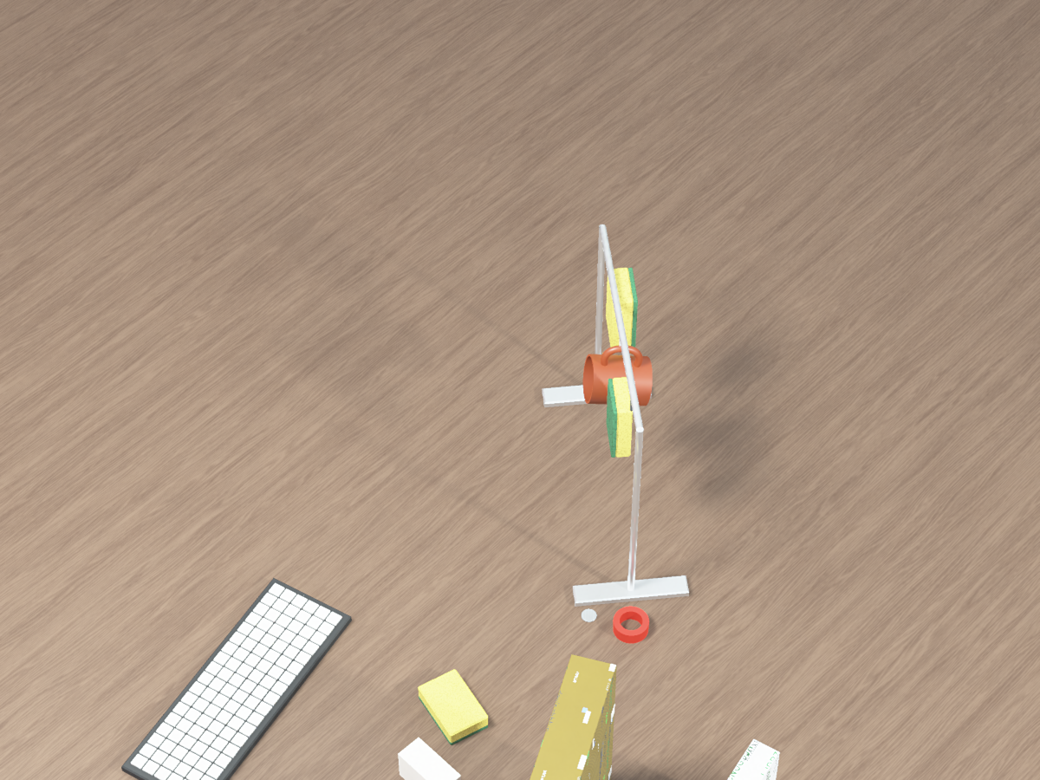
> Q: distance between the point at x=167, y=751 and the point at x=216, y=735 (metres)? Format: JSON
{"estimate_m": 0.07}
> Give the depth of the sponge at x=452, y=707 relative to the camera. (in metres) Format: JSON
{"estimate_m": 3.44}
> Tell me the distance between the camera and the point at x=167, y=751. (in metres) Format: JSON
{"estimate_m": 3.41}
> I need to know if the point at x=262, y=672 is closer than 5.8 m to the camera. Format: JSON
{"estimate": true}
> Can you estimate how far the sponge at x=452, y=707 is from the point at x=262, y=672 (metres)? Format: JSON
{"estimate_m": 0.27}
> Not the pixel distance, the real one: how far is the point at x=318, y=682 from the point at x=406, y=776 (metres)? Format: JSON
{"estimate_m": 0.20}
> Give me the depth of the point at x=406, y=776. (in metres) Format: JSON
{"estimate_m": 3.39}
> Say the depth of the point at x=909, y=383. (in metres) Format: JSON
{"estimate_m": 3.84}
